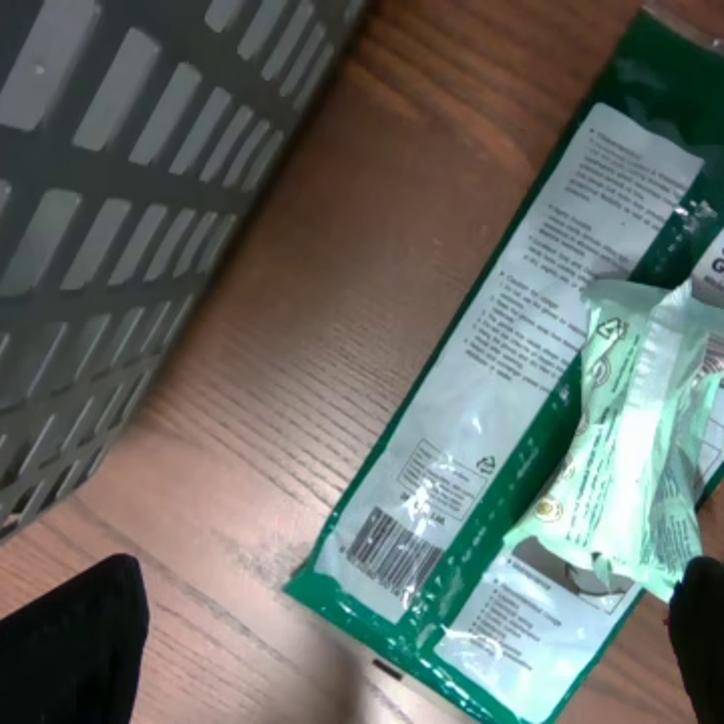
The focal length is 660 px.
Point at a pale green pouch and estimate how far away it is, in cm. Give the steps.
Position in the image: (610, 519)
Opposite edges: (589, 571), (700, 303)
Size in the image = sqrt((700 - 589)^2 + (571 - 303)^2) = 290 px
Actual size ≈ 11.3 cm
Distance = focal length * actual size / size in the image = 660 * 11.3 / 290 = 25.7 cm
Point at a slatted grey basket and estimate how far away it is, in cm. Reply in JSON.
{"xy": [21, 147], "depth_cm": 11.5}
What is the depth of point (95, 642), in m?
0.085
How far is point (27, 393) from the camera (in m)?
0.175
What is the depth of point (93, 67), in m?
0.119
